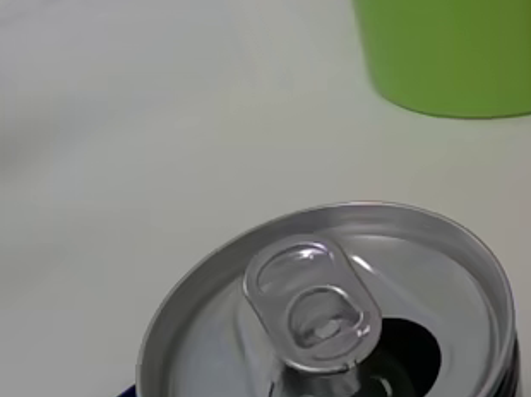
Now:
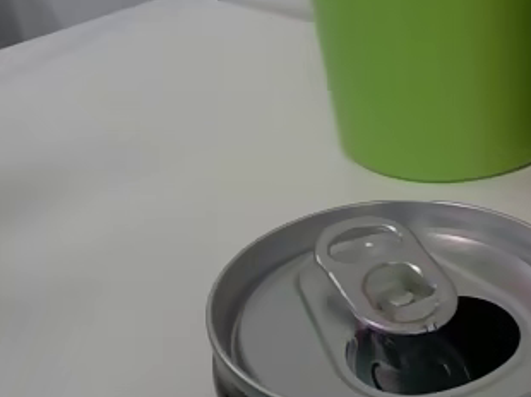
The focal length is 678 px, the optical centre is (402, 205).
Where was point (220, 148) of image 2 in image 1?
[236, 89]
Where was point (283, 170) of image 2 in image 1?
[307, 111]
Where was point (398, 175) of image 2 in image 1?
[437, 112]
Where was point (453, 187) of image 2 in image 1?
[501, 125]
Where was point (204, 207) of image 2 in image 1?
[219, 154]
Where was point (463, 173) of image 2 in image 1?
[513, 108]
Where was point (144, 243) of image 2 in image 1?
[153, 195]
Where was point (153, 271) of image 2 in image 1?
[162, 225]
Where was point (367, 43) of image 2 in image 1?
out of view
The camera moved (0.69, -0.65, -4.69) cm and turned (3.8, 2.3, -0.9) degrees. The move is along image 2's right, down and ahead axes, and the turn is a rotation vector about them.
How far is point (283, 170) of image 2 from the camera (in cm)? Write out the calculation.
In image 1: (307, 111)
Lens distortion: small
Without the rotation = (307, 111) rotated by (-3.8, -2.3, 0.9) degrees = (281, 154)
Disparity in y = 154 − 170 = -16 px
Pixels from centre = 154 − 205 = -51 px
Depth = (focal length × move down − pixels from centre × move ahead) / disparity = (678 × (-0.65) − (-51) × (-4.69)) / (-16) = (-440.7 − 239.19) / (-16) = -679.89 / (-16) = 42.5 cm
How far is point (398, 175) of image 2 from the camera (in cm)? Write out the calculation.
In image 1: (437, 112)
Lens distortion: small
Without the rotation = (437, 112) rotated by (-3.8, -2.3, 0.9) degrees = (411, 158)
Disparity in y = 158 − 175 = -17 px
Pixels from centre = 158 − 205 = -47 px
Depth = (focal length × move down − pixels from centre × move ahead) / disparity = (678 × (-0.65) − (-47) × (-4.69)) / (-17) = (-440.7 − 220.43) / (-17) = -661.13 / (-17) = 38.9 cm
